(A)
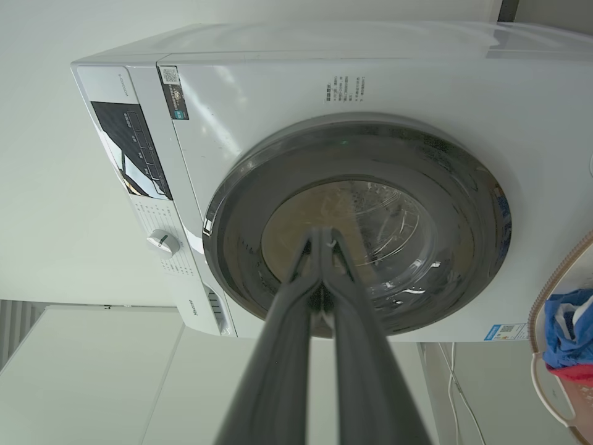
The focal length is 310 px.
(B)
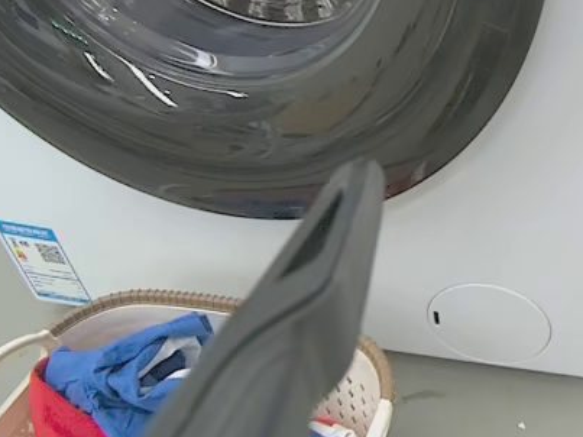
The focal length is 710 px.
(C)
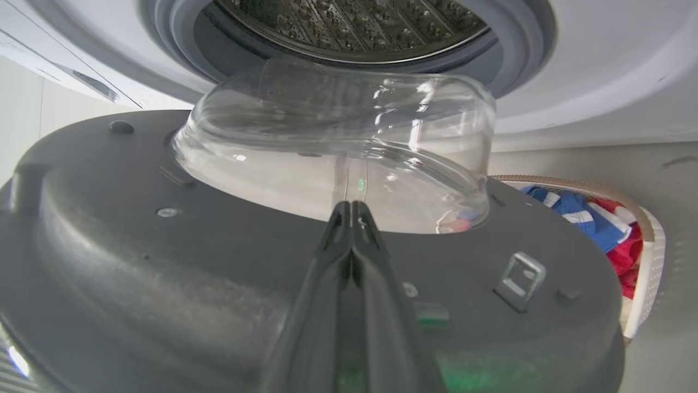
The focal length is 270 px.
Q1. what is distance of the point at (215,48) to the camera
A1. About 279 mm

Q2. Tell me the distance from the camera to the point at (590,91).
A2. About 240 mm

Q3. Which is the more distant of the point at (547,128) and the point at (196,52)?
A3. The point at (547,128)

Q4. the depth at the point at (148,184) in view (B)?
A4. About 613 mm

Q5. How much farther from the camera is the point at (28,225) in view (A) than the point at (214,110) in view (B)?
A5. 620 mm

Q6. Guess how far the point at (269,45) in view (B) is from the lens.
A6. About 564 mm

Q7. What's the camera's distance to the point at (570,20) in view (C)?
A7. About 156 mm

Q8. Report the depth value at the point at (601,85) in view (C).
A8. About 226 mm

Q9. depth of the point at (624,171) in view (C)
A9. About 417 mm

